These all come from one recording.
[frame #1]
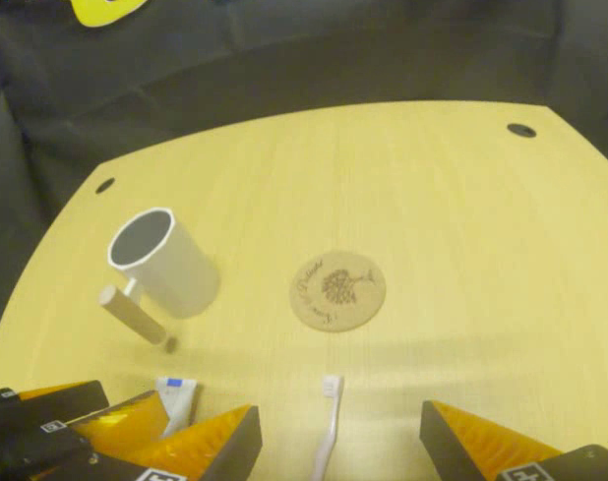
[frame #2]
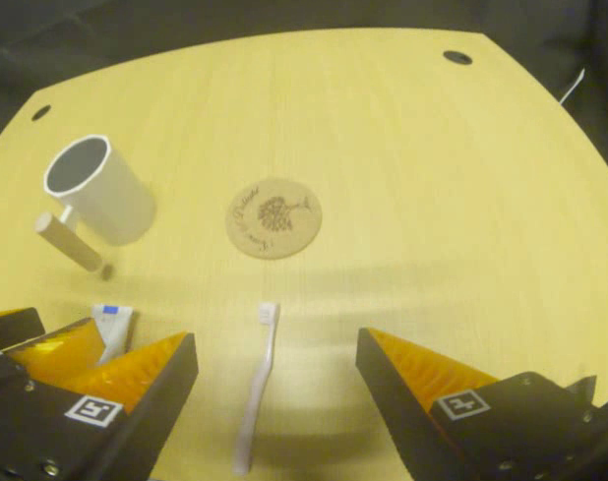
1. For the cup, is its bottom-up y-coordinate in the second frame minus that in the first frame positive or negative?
positive
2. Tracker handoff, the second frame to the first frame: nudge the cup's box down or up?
down
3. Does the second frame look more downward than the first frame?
yes
